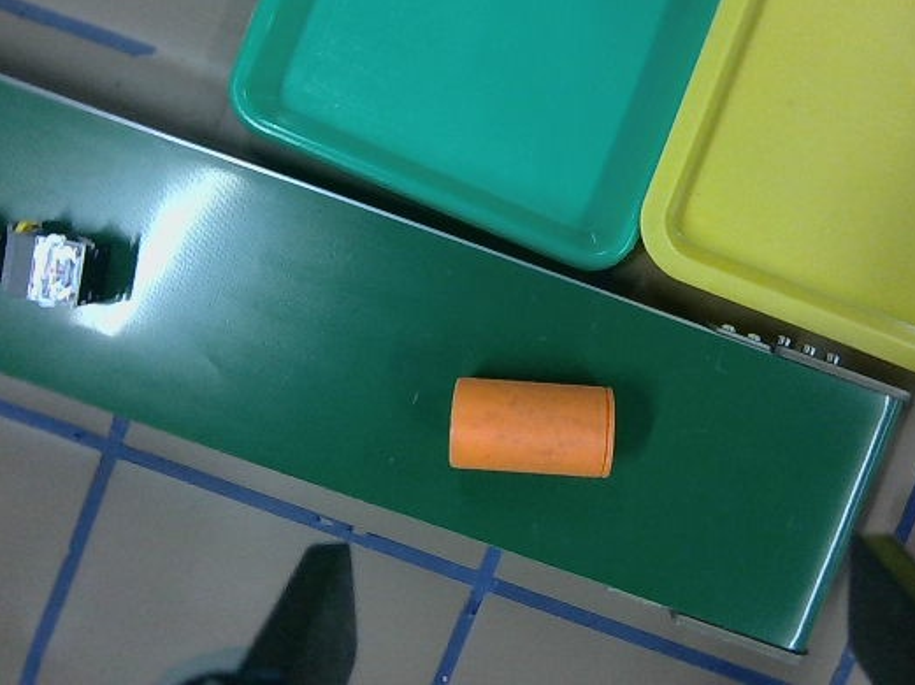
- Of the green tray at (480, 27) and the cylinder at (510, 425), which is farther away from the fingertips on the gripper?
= green tray
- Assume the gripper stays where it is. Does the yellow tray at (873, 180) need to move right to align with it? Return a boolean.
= False
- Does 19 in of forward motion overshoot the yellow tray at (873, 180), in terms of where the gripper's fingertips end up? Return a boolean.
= True
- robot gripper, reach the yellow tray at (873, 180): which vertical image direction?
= up
